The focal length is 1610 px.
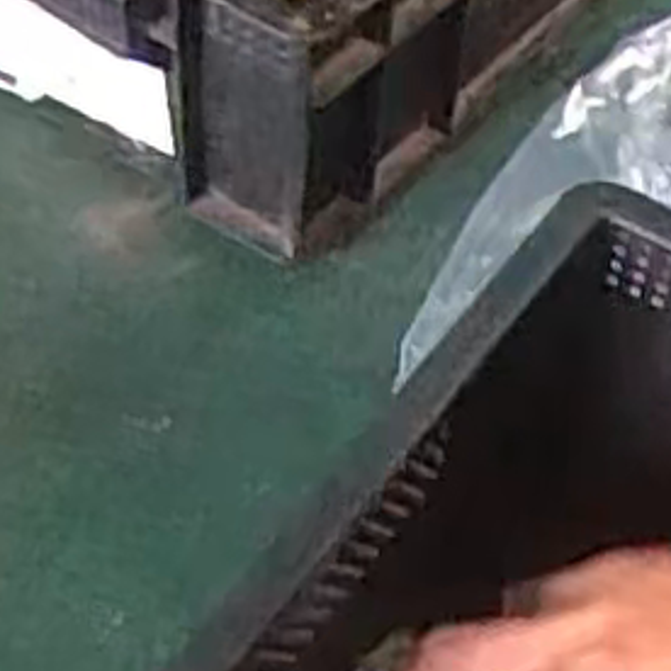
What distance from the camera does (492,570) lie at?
574 mm

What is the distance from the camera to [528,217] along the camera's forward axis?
1.917 feet

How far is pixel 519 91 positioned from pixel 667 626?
0.30 meters

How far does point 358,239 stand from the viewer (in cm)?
58.7

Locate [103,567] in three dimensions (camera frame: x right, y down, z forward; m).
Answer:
(-0.069, 0.070, 0.502)

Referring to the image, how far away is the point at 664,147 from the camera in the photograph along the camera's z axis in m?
0.59

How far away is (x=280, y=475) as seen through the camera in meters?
0.53

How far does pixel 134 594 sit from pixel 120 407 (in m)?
0.07

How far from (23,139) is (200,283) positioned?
96 mm

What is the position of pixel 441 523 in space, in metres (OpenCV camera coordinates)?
(0.037, 0.066, 0.571)

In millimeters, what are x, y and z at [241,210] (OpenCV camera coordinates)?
(-33, -45, 580)

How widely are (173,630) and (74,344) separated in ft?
0.40

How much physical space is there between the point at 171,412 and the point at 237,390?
23mm

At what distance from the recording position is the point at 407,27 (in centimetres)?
53.8

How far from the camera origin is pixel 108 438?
536 mm

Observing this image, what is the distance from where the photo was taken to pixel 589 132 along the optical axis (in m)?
0.59

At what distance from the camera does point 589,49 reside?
671 millimetres
